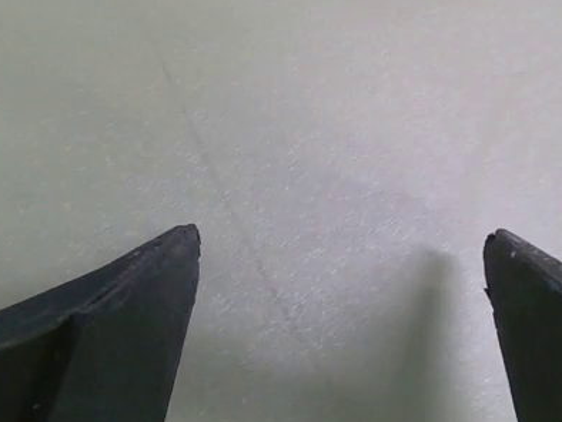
(1) i need the depth for point [555, 344]
(1) 212 mm
(2) 98 mm
(3) 45 mm
(4) 21 mm
Solution: 2
(2) What's the range from the camera to point [344, 173]?
(1) 113 mm
(2) 164 mm
Solution: 2
(3) Give me the range from the camera to point [528, 190].
(1) 169 mm
(2) 695 mm
(3) 343 mm
(4) 1409 mm
Solution: 1
(4) How much farther away does point [430, 287] sit than point [119, 357]?
(1) 12 mm
(2) 25 mm
(3) 115 mm
(4) 54 mm
Solution: 4
(5) Tell me the distance from the camera to point [177, 10].
(1) 292 mm
(2) 97 mm
(3) 168 mm
(4) 56 mm
Solution: 3
(6) How far away from the viewer does point [451, 32] sit?
(1) 178 mm
(2) 275 mm
Solution: 1
(7) Next, the distance between point [177, 10] and point [344, 173].
(1) 70 mm
(2) 118 mm
Solution: 1
